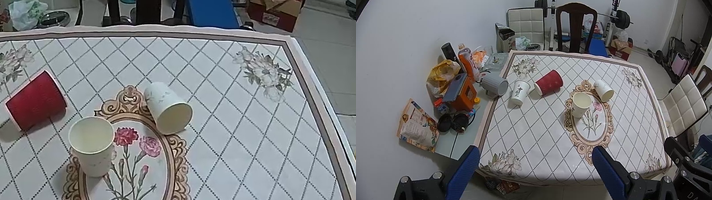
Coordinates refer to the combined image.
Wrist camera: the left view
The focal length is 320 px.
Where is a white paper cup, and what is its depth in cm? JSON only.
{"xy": [95, 144], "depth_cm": 49.5}
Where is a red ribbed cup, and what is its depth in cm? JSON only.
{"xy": [36, 100], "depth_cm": 57.8}
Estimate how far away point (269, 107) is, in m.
0.682
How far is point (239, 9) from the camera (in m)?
2.308
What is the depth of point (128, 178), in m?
0.556
